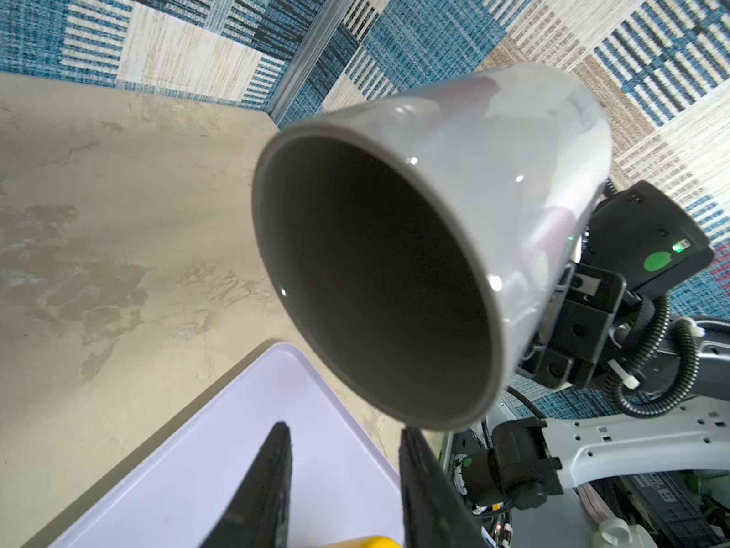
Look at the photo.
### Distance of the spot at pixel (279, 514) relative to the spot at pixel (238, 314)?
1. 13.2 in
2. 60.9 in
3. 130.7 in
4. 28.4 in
1

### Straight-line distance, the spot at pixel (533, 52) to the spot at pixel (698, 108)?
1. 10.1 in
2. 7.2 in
1

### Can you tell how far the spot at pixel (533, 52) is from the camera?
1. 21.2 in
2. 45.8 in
1

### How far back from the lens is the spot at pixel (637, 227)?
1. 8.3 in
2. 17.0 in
1

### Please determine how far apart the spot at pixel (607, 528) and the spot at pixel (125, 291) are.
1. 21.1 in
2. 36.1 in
2

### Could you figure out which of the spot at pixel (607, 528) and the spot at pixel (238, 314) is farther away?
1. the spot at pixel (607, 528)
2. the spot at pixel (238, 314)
1

